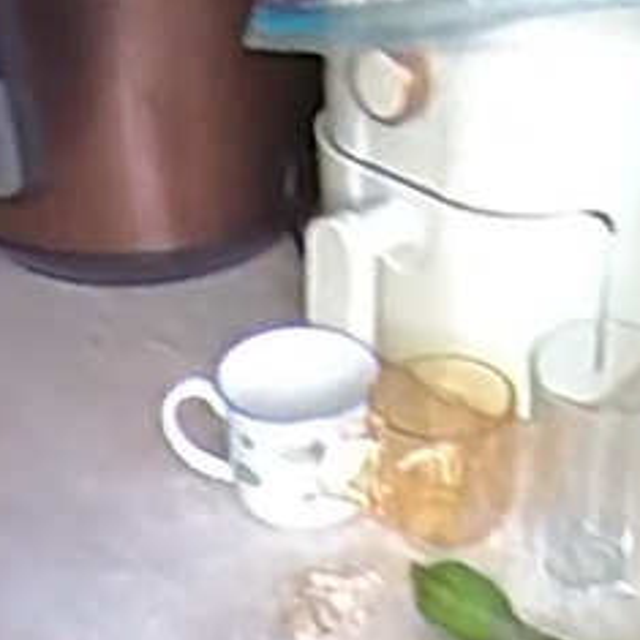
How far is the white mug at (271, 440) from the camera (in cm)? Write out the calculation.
Edges: (160, 424), (367, 424)
True size ≈ 10.9 cm
Size in the image = 367 - 160 = 207 px
Focal length ≈ 1510 px
Distance from the camera = focal length × true size / size in the image = 1510 × 10.9 / 207 = 79.5 cm
